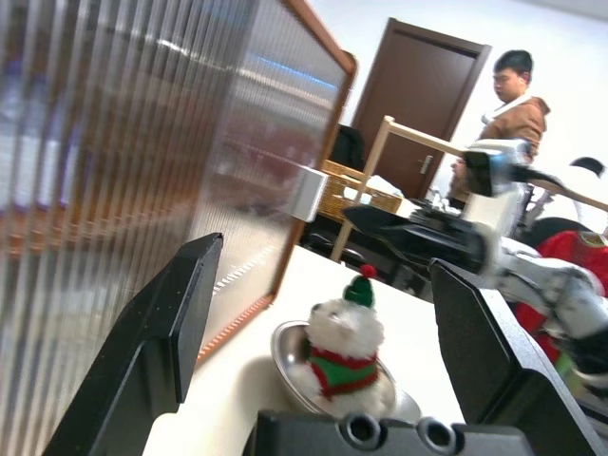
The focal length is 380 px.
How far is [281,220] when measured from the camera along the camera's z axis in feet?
1.377

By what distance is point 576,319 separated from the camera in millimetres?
355

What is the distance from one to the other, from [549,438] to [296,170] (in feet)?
1.144

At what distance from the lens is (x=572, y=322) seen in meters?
0.357

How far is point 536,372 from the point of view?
0.068m

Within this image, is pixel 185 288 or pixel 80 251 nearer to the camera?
pixel 185 288

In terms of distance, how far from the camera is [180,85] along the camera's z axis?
0.179 m

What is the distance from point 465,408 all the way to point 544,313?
1.158ft

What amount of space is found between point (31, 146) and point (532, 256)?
0.398m

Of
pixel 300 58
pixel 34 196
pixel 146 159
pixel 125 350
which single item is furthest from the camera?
pixel 300 58

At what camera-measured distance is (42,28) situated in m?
0.113

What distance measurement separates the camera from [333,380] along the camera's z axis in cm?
34.0

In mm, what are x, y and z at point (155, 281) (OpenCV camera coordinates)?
(-32, 11, 80)

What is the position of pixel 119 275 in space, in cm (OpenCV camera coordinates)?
(-9.5, 2.4, 19.3)

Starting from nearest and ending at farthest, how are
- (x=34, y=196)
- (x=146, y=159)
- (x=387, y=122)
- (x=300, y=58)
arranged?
(x=34, y=196), (x=146, y=159), (x=300, y=58), (x=387, y=122)

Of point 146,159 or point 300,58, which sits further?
point 300,58

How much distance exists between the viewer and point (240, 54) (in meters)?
0.214

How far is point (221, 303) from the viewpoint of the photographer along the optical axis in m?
0.356

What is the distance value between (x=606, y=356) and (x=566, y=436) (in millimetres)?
383

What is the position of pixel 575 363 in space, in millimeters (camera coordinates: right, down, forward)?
(273, 135, 371)

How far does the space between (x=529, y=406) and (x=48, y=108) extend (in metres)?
0.159

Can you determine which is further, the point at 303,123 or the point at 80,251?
the point at 303,123

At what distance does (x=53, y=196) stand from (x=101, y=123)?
0.033m
